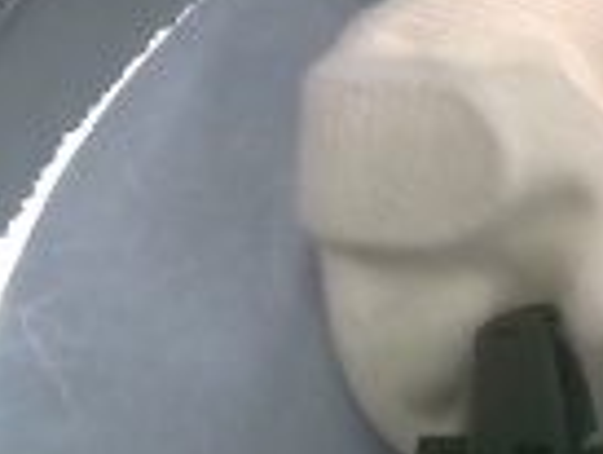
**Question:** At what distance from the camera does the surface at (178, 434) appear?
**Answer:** I'd estimate 4.3 inches.

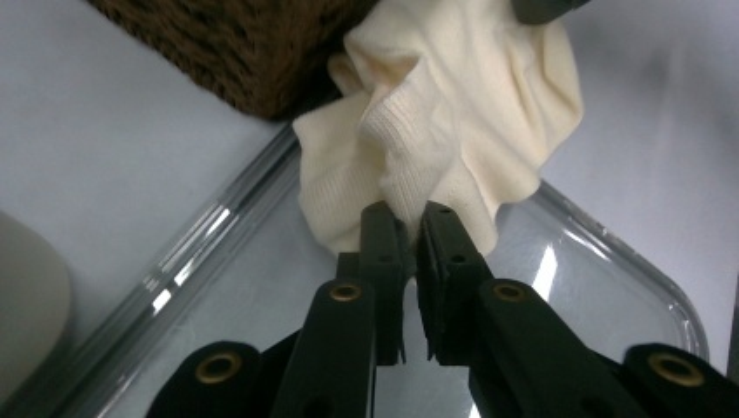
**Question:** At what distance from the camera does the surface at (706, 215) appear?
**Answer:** I'd estimate 8.0 inches.

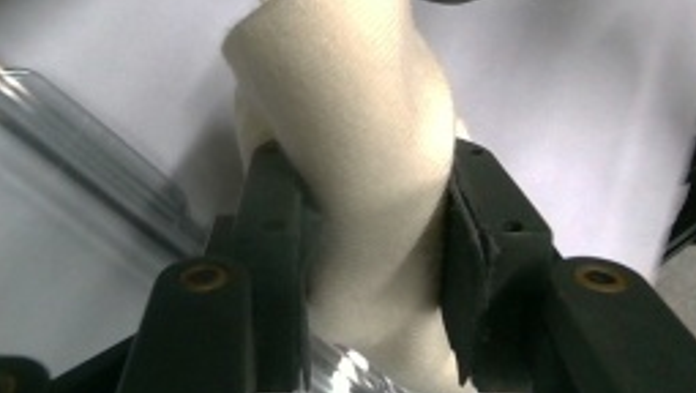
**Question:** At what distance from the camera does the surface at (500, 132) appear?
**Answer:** I'd estimate 7.0 inches.

